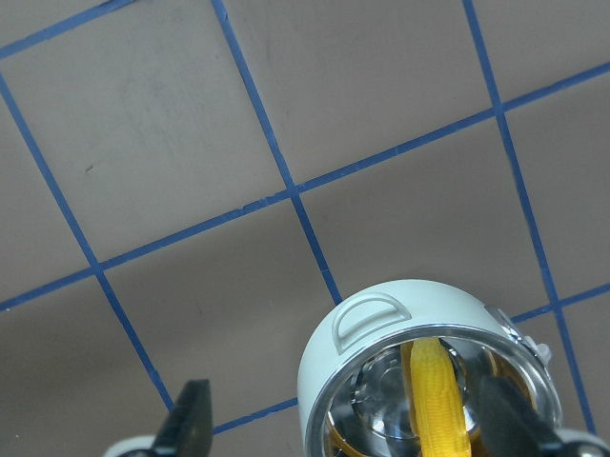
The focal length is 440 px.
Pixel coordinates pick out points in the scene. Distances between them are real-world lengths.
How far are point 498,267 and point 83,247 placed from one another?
18.53 inches

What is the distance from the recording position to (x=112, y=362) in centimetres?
51.9

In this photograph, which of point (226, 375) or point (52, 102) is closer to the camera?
point (52, 102)

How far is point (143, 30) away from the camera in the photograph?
44.5 centimetres

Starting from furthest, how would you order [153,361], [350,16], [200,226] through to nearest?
[153,361] > [200,226] > [350,16]

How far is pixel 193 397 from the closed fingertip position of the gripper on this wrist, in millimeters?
55

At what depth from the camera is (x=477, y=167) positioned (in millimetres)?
483

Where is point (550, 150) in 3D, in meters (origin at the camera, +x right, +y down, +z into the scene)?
(0.264, -0.084, 0.481)

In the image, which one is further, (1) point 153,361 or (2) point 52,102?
(1) point 153,361

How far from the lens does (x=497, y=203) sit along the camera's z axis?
49.2cm

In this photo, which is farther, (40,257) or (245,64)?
(40,257)

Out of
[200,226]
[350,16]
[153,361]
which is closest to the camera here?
[350,16]

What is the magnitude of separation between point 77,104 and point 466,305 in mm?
445

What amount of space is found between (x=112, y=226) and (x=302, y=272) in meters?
0.22

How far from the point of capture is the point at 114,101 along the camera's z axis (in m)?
0.46

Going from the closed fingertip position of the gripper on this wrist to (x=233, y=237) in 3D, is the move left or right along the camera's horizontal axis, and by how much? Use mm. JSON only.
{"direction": "left", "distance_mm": 97}

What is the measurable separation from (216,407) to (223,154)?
0.30 m

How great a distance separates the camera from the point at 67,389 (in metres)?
0.53

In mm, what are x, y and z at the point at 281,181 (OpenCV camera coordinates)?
(-30, -51, 481)

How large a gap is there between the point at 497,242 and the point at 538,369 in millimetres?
154

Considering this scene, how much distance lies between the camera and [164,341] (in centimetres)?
51.5

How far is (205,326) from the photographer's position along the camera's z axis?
513 millimetres

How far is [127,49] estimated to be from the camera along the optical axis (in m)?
0.45

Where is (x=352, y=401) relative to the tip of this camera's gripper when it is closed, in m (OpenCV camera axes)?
(0.036, 0.134, 0.328)

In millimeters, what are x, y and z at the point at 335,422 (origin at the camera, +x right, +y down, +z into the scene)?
(30, 215, 488)

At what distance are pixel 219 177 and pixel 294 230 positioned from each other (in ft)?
0.33

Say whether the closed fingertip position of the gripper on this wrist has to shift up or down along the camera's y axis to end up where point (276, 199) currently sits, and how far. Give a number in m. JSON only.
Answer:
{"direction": "up", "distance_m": 0.090}
